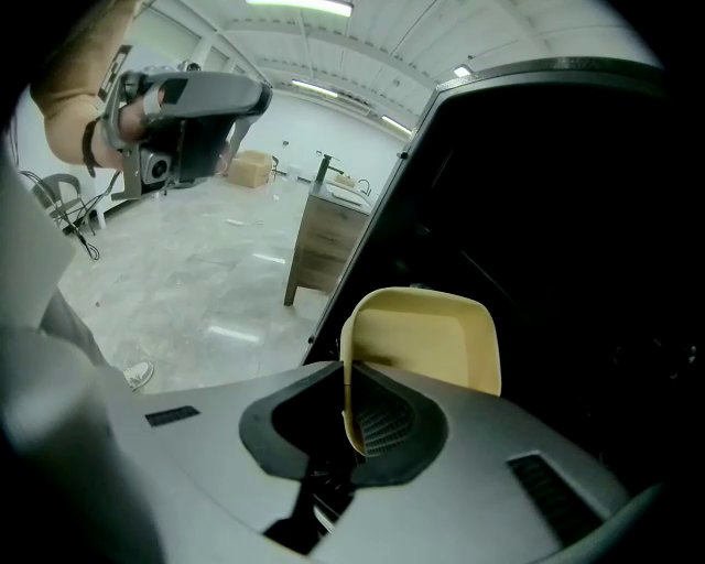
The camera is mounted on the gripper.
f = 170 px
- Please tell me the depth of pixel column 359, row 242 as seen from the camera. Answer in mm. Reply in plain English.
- Measured from the camera, pixel column 359, row 242 is 239 mm away.
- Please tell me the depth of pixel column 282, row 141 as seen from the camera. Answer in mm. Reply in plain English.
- Measured from the camera, pixel column 282, row 141 is 4216 mm away.
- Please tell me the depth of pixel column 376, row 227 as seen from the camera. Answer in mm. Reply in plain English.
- Measured from the camera, pixel column 376, row 227 is 208 mm away.
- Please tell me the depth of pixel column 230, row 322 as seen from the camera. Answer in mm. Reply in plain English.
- Measured from the camera, pixel column 230, row 322 is 837 mm away.
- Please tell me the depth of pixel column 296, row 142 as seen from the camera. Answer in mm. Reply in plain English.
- Measured from the camera, pixel column 296, row 142 is 4289 mm away.
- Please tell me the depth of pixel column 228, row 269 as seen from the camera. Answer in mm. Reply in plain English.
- Measured from the camera, pixel column 228, row 269 is 1111 mm away.
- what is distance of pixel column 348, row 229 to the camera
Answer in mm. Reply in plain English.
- The distance from the camera to pixel column 348, row 229 is 814 mm.
